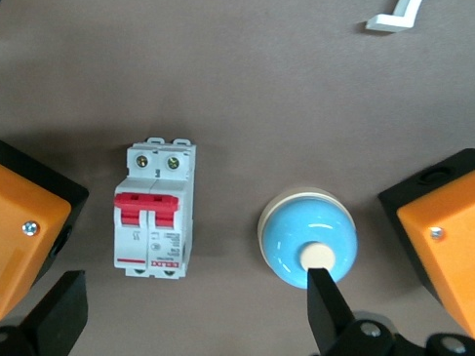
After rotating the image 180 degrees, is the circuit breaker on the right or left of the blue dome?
Right.
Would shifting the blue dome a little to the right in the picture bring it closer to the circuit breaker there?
No.
